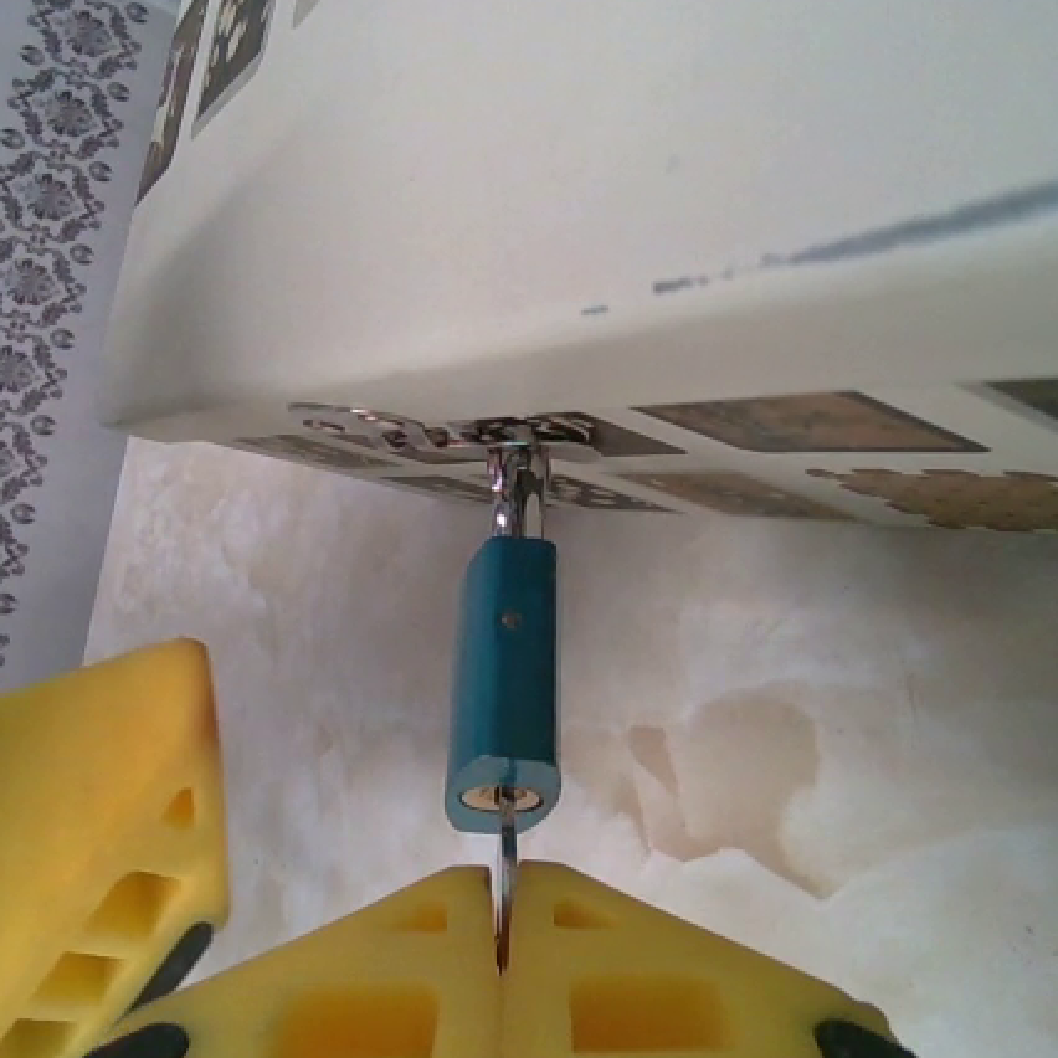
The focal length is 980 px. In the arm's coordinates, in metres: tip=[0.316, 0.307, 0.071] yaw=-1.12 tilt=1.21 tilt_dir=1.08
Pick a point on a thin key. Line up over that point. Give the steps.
Thin key: pixel (505, 892)
Going straight down, the gripper lands at: (885, 927)
Offset right in the picture ≈ 0.010 m (as if seen from straight overhead; perspective puts the point's pixel left of the landing spot)
Offset up in the picture ≈ 0.002 m
Picture right, in the arm's axes = (cos(yaw), sin(yaw)) = (cos(-1.12), sin(-1.12)) = (0.436, -0.900)
Picture up, in the arm's axes = (-sin(yaw), cos(yaw)) = (0.900, 0.436)
Move = offset right · picture right + offset up · picture up = 0.010 · (0.436, -0.900) + 0.002 · (0.900, 0.436) = (0.006, -0.008) m
New position = tip + move = (0.316, 0.307) + (0.006, -0.008) = (0.322, 0.299) m
Length of the move = √(0.006² + (-0.008)²) = 0.010 m
Lined up before the move (within 0.02 m)? 0.010 < 0.02, so yes
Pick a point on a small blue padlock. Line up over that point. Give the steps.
Small blue padlock: pixel (505, 691)
Going straight down, the gripper lands at: (885, 927)
Offset right in the picture ≈ 0.010 m (as if seen from straight overhead; perspective puts the point's pixel left of the landing spot)
Offset up in the picture ≈ 0.020 m
Picture right, in the arm's axes = (cos(yaw), sin(yaw)) = (cos(-1.12), sin(-1.12)) = (0.436, -0.900)
Picture up, in the arm's axes = (-sin(yaw), cos(yaw)) = (0.900, 0.436)
Move = offset right · picture right + offset up · picture up = 0.010 · (0.436, -0.900) + 0.020 · (0.900, 0.436) = (0.022, 0.000) m
New position = tip + move = (0.316, 0.307) + (0.022, 0.000) = (0.338, 0.307) m
Length of the move = √(0.022² + 0.000²) = 0.022 m
Lined up before the move (within 0.02 m)? 0.022 ≥ 0.02, so no
